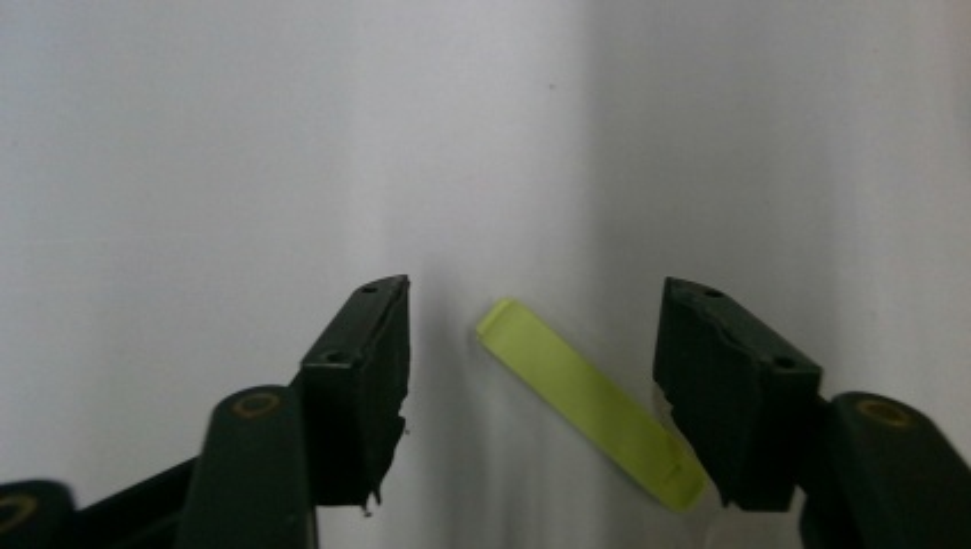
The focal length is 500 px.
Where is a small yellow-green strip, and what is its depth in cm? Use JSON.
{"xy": [589, 403], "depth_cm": 11.5}
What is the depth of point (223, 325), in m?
0.118
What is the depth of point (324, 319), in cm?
12.0
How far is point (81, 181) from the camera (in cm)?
11.8
